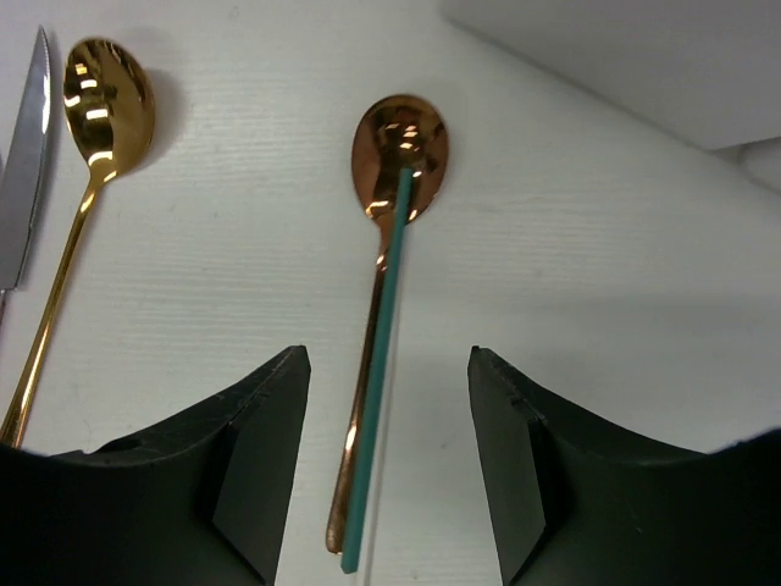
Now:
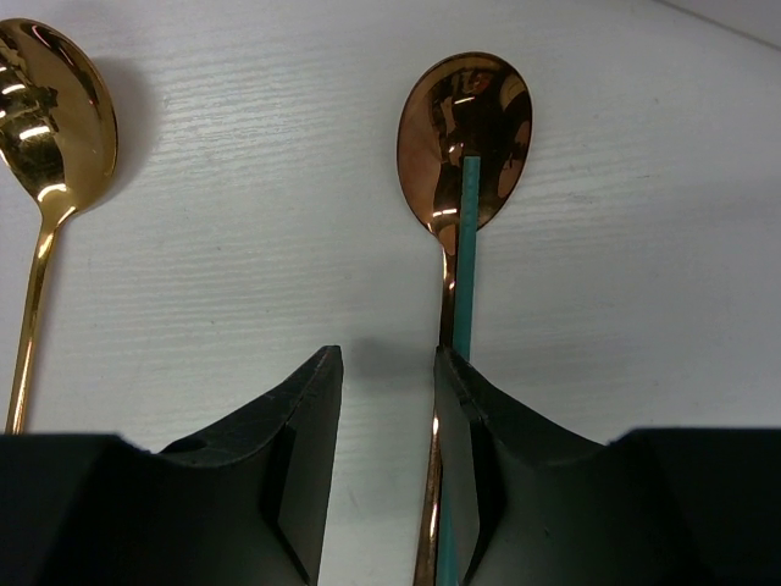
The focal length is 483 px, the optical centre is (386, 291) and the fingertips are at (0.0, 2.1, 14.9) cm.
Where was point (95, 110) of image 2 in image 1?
[142, 105]
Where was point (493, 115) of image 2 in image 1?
[414, 138]
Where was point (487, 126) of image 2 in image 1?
[410, 145]
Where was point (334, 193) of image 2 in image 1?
[305, 184]
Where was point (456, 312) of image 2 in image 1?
[384, 287]
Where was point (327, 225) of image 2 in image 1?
[297, 206]
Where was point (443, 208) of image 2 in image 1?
[379, 201]
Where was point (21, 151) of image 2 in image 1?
[83, 127]
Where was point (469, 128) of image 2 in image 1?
[397, 146]
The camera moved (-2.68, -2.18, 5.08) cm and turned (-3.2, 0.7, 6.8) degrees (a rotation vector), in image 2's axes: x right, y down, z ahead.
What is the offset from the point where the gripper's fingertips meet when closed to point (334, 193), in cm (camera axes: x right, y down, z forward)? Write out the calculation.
Match in image 1: (305, 184)
Lens distortion: small
Corrected for the turn = (305, 184) rotated by (3.2, -0.7, -6.8) degrees = (284, 166)
Shift in x = 284 − 334 = -50 px
Pixels from centre = 284 − 386 = -102 px
Depth = (focal length × move right − pixels from centre × move ahead) ÷ shift = (483 × (-2.68) − (-102) × 5.08) ÷ (-50) = (-1294.44 − (-518.16)) ÷ (-50) = -776.28 ÷ (-50) = 15.5 cm
Right of the camera = (x − centre x) × depth ÷ focal length = (334 − 386) × 15.5 ÷ 483 = -1.7 cm
Down from the camera = (y − centre y) × depth ÷ focal length = (193 − 291) × 15.5 ÷ 483 = -3.1 cm
Offset = (right, down, depth) − fingertips = (-1.7, -3.1, 15.5) − (0.0, 2.1, 14.9) = (-1.7, -5.2, 0.6) cm
Would the fingertips close on that exact spot? no
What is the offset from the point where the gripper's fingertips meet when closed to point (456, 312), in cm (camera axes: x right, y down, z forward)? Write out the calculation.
Match in image 1: (384, 287)
Lens distortion: small
Corrected for the turn = (384, 287) rotated by (3.2, -0.7, -6.8) degrees = (376, 261)
Shift in x = 376 − 456 = -80 px
Pixels from centre = 376 − 386 = -10 px
Depth = (focal length × move right − pixels from centre × move ahead) ÷ shift = (483 × (-2.68) − (-10) × 5.08) ÷ (-80) = (-1294.44 − (-50.8)) ÷ (-80) = -1243.64 ÷ (-80) = 15.5 cm
Right of the camera = (x − centre x) × depth ÷ focal length = (456 − 386) × 15.5 ÷ 483 = 2.2 cm
Down from the camera = (y − centre y) × depth ÷ focal length = (312 − 291) × 15.5 ÷ 483 = 0.7 cm
Offset = (right, down, depth) − fingertips = (2.2, 0.7, 15.5) − (0.0, 2.1, 14.9) = (2.2, -1.4, 0.6) cm
Would the fingertips close on that exact spot? maybe
